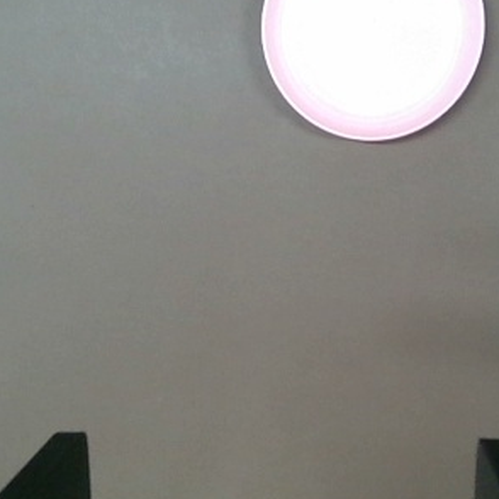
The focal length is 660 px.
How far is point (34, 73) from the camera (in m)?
0.632
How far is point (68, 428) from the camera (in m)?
0.690
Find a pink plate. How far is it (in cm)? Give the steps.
Position in the image: (374, 12)
Opposite edges: (262, 26), (482, 26)
Size in the image = 482 − 262 = 220 px
True size ≈ 19.6 cm
Distance = focal length × true size / size in the image = 660 × 19.6 / 220 = 58.8 cm
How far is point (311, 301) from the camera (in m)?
0.654
